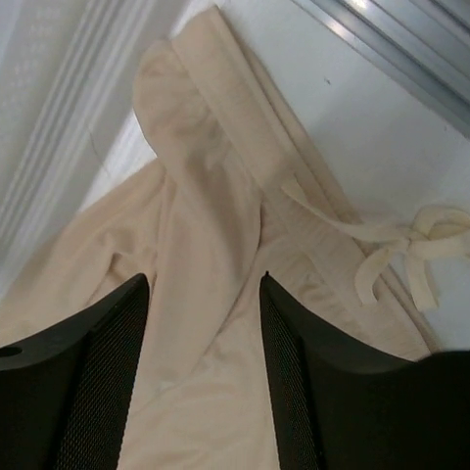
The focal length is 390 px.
Going to the pale drawstring at (444, 232) and then back again, does the gripper move leftward first, in the camera's view?
No

If an object sitting exactly at the photo's centre swapped places with the pale drawstring at (444, 232), which way would that object move, left or right?
Right

